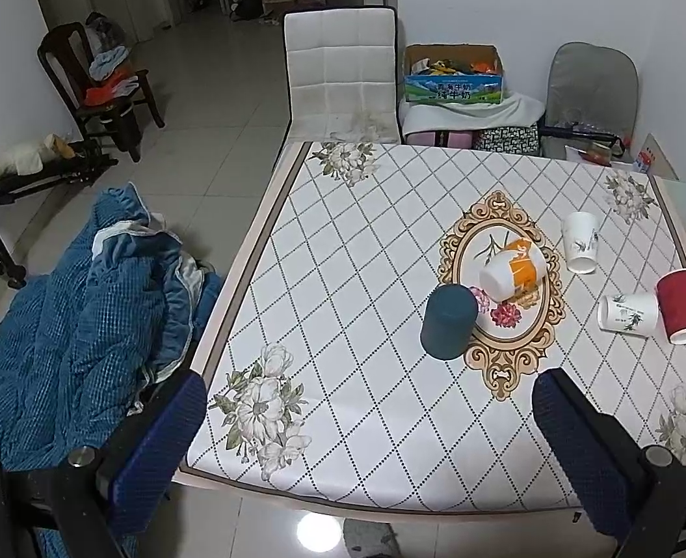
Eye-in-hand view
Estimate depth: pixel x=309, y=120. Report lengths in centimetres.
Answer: The depth is 141.0 cm.
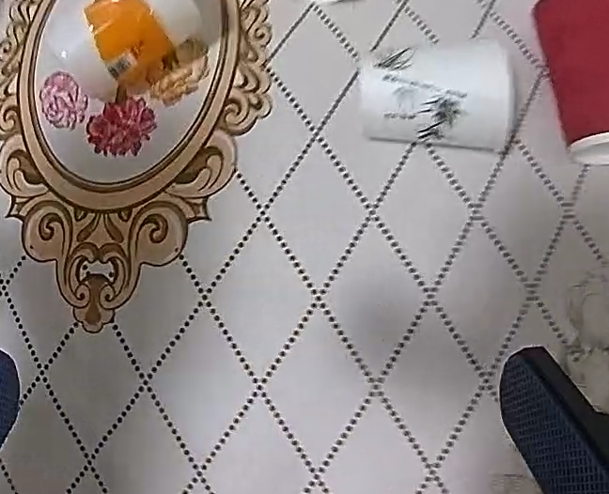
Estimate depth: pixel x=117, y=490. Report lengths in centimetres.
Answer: The depth is 30.9 cm.
